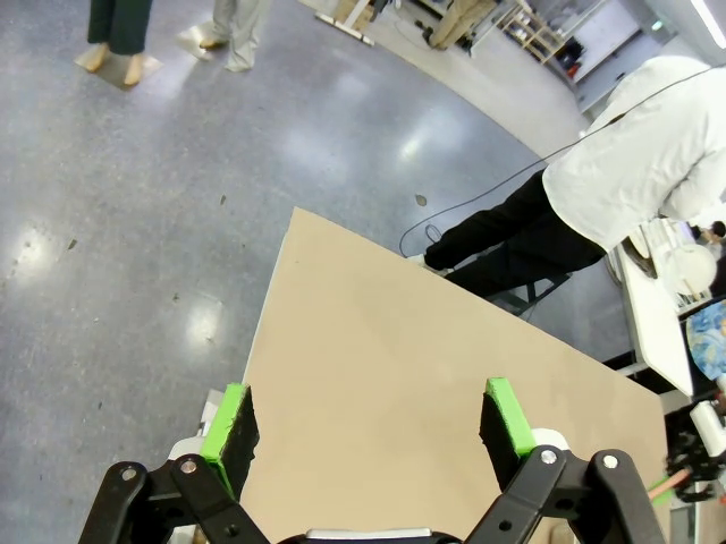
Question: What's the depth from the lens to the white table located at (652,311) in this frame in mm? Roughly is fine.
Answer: About 1234 millimetres.

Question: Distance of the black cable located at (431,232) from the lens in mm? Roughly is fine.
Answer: About 2058 millimetres.

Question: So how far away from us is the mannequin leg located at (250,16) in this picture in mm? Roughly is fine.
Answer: About 1574 millimetres.

